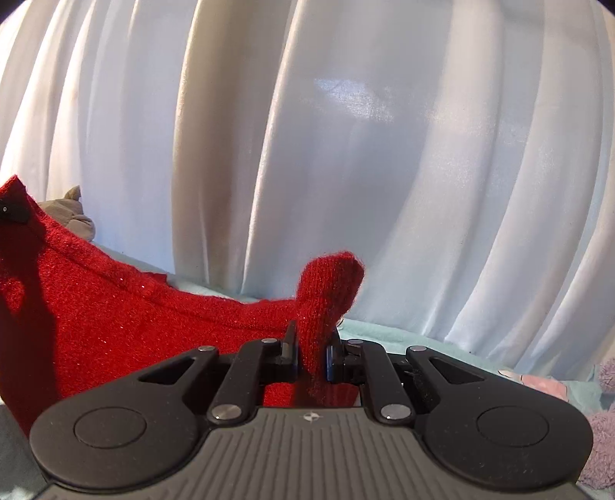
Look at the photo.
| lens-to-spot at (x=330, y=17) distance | 27.0 centimetres |
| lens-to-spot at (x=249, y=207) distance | 41.9 centimetres |
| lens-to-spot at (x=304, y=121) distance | 33.9 centimetres |
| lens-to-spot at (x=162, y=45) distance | 34.2 centimetres |
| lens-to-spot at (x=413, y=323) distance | 41.7 centimetres |
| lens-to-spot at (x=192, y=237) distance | 46.7 centimetres |
